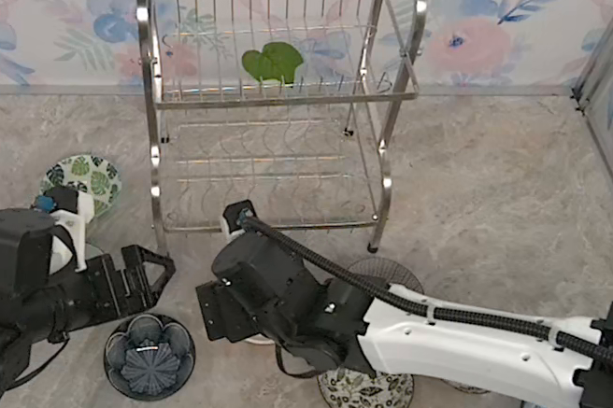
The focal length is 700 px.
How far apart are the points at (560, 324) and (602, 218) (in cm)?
66.0
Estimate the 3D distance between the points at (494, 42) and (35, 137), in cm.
79.9
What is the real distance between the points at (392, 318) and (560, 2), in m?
0.79
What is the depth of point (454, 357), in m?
0.54
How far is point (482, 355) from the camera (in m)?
0.52
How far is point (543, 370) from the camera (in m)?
0.49
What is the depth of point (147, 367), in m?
0.90
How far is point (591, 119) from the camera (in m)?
1.26
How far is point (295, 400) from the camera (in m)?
0.89
